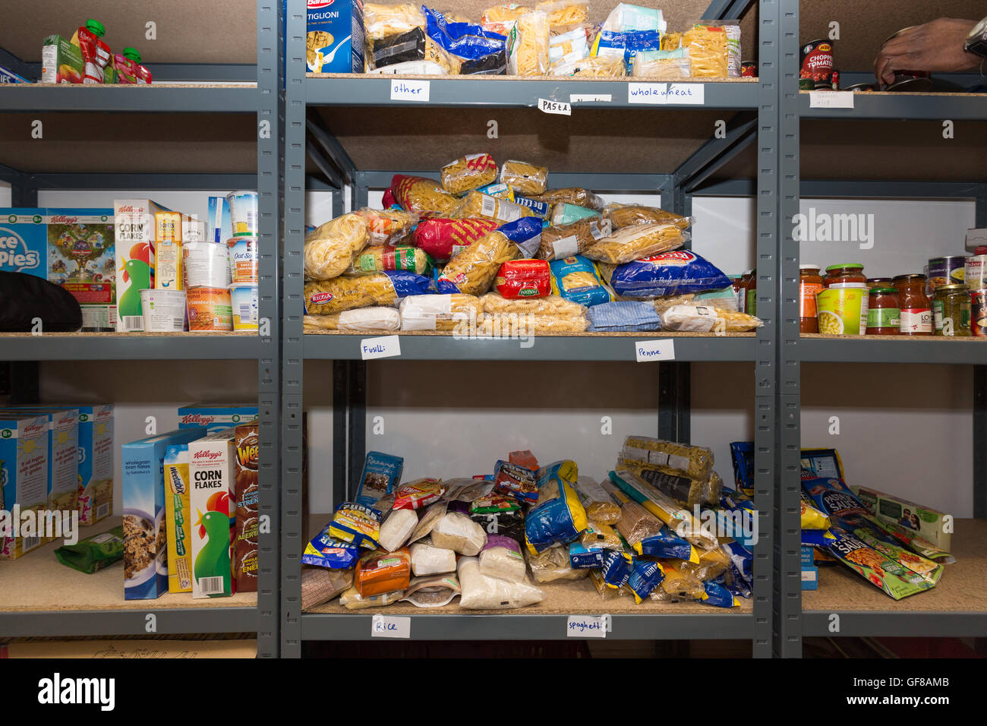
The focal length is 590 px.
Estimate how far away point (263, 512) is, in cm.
119.3
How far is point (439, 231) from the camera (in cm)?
135.1
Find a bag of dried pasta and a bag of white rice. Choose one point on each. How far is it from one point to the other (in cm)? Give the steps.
Bag of dried pasta: pixel (362, 291), depth ≈ 127.6 cm
Bag of white rice: pixel (493, 590), depth ≈ 119.8 cm
Difference in the image plane ≈ 67.8 cm
Depth difference = 127.6 - 119.8 = 7.8 cm
Distance = sqrt(difference in the image plane^2 + depth difference^2) = sqrt(67.8^2 + 7.8^2) = 68.2 cm
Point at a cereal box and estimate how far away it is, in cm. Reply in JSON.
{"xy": [148, 512], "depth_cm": 121.2}
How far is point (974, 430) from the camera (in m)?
1.776
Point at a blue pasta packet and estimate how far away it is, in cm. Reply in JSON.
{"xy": [666, 276], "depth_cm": 131.6}
